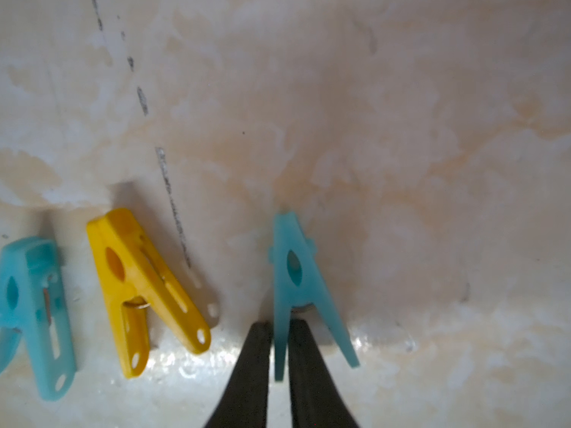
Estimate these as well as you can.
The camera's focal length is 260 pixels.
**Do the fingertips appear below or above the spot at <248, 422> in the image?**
Above

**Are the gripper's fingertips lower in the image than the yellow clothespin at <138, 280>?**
Yes

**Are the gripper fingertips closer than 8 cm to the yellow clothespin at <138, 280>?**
Yes

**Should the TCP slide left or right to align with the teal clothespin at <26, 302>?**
Left

